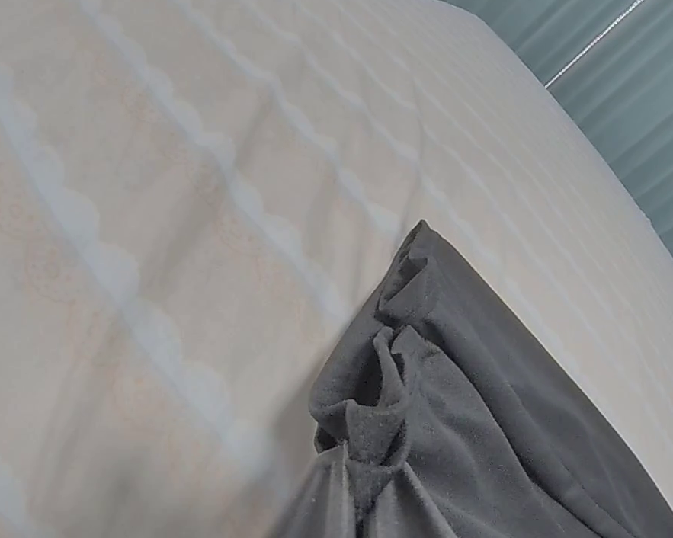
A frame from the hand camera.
Question: Quick one: depth of the surface at [350, 215]? Answer in a sentence.
Answer: Measured from the camera, the surface at [350, 215] is 23.4 cm away.

Question: The surface at [353, 118] is it farther from camera than the surface at [191, 33]?
Answer: Yes.

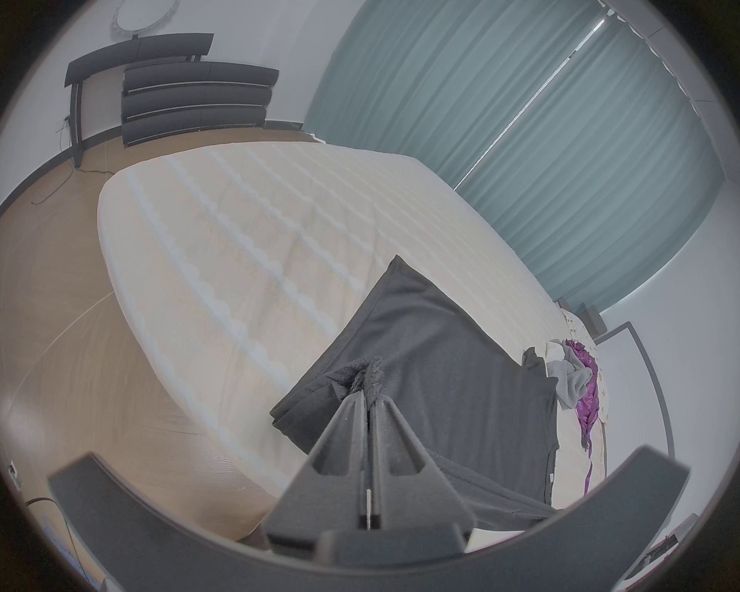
Question: Quick one: depth of the surface at [357, 215]? Answer in a sentence.
Answer: Measured from the camera, the surface at [357, 215] is 38.7 cm away.

Question: The surface at [497, 129] is it farther from camera than the surface at [442, 383]?
Answer: Yes.

